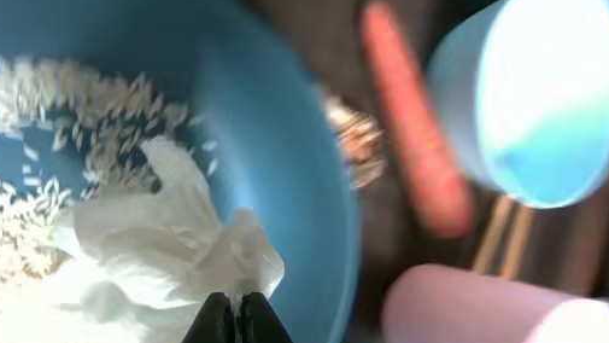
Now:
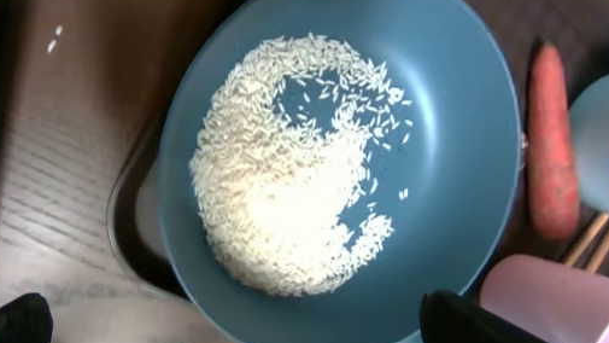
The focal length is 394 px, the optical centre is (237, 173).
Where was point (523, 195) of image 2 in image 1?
[399, 192]
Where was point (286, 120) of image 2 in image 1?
[6, 192]
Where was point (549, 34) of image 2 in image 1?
out of view
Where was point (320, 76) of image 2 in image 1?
[43, 118]
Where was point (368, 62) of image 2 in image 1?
[117, 79]
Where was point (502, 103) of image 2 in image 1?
[302, 97]
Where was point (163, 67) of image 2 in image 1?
out of view
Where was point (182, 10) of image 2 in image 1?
out of view
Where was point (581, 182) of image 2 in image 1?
[460, 163]
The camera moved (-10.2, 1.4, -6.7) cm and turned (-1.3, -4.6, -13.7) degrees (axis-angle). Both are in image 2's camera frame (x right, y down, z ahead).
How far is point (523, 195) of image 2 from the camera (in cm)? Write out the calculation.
Match in image 1: (399, 192)
Lens distortion: small
With the camera's turn undone = (399, 192) rotated by (1.3, 4.6, 13.7) degrees = (428, 227)
Disparity in x = 428 - 523 = -95 px
Pixels from centre = 428 - 237 = 191 px
Depth = (focal length × move right - pixels from centre × move ahead) / disparity = (394 × (-10.2) - 191 × (-6.7)) / (-95) = (-4018.8 - (-1279.7)) / (-95) = -2739.1 / (-95) = 28.8 cm
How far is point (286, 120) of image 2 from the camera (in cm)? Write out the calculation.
Match in image 1: (6, 192)
Lens distortion: small
With the camera's turn undone = (6, 192) rotated by (1.3, 4.6, 13.7) degrees = (49, 133)
Disparity in x = 49 - 286 = -237 px
Pixels from centre = 49 - 237 = -188 px
Depth = (focal length × move right - pixels from centre × move ahead) / disparity = (394 × (-10.2) - (-188) × (-6.7)) / (-237) = (-4018.8 - 1259.6) / (-237) = -5278.4 / (-237) = 22.3 cm
